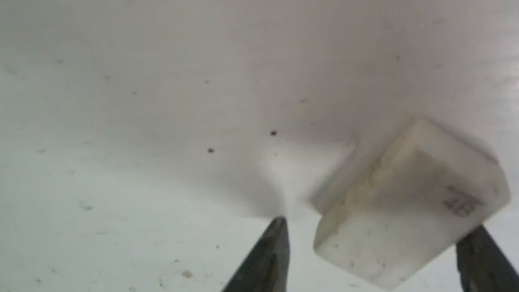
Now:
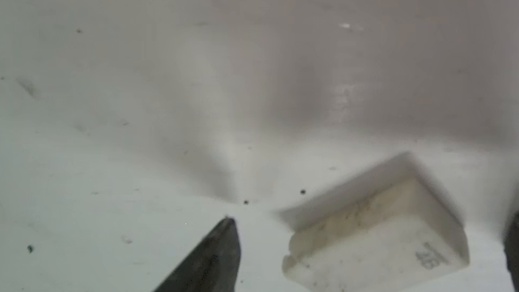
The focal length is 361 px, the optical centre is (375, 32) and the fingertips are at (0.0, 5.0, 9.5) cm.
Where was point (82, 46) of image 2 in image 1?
out of view
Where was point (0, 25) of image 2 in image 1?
out of view
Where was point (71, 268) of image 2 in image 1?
[31, 243]
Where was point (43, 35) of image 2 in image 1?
out of view
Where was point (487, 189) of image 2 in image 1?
[490, 114]
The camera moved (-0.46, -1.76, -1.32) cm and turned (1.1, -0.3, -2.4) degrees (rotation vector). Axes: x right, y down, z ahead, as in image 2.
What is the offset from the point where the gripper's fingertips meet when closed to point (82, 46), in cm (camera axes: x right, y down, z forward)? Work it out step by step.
Same point in image 1: out of view, so can't triangulate
Depth by eye ≈ 8.3 cm
Right of the camera = (x - centre x) × depth / focal length = (82 - 375) × 8.3 / 361 = -6.7 cm
Down from the camera = (y - centre y) × depth / focal length = (46 - 32) × 8.3 / 361 = 0.3 cm
From the fingertips = (right, down, depth) - fingertips = (-6.7, 0.3, 8.3) - (0.0, 5.0, 9.5) = (-6.7, -4.7, -1.2) cm
Between the fingers? no
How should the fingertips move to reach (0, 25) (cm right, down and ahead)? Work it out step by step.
Same point in image 1: out of view, so can't triangulate
Depth by eye ≈ 8.3 cm
Right of the camera = (x - centre x) × depth / focal length = (0 - 375) × 8.3 / 361 = -8.6 cm
Down from the camera = (y - centre y) × depth / focal length = (25 - 32) × 8.3 / 361 = -0.2 cm
From the fingertips = (right, down, depth) - fingertips = (-8.6, -0.2, 8.3) - (0.0, 5.0, 9.5) = (-8.6, -5.2, -1.2) cm
Between the fingers? no
